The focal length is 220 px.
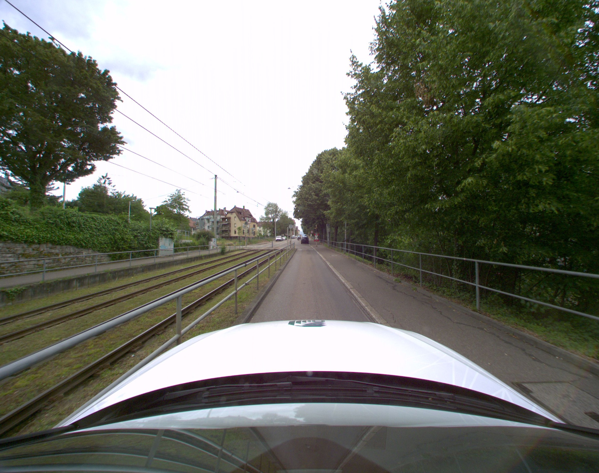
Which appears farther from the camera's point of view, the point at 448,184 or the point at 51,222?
the point at 51,222

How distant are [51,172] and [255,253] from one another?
17.9m

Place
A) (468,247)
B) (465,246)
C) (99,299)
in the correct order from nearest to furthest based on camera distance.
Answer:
(468,247) < (465,246) < (99,299)

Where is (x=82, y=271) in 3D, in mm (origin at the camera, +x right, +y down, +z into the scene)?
(-11003, 1760, 11140)

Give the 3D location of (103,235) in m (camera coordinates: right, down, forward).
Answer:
(-12.43, 0.04, 13.93)

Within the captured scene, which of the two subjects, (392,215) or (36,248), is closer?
(392,215)

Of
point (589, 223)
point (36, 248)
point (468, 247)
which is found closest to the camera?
point (589, 223)

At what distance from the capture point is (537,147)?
10.7 feet

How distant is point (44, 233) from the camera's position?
1083 cm

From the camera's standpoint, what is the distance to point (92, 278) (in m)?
10.1

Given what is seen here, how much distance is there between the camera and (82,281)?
9.70 meters

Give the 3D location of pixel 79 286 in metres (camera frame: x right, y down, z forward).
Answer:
(-9.54, 2.16, 9.52)

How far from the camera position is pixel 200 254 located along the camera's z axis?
20154 millimetres

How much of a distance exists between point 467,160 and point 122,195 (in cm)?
7152

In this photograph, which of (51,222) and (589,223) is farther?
(51,222)

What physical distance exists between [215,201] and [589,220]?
1360 inches

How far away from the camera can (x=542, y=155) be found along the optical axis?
339 centimetres

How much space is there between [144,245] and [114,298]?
10.1 metres

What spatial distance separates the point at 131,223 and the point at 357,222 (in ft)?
53.4

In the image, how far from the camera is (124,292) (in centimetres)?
902

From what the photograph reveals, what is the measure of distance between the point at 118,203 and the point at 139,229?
53509 mm

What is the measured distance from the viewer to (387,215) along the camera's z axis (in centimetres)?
579

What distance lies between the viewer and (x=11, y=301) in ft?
24.0
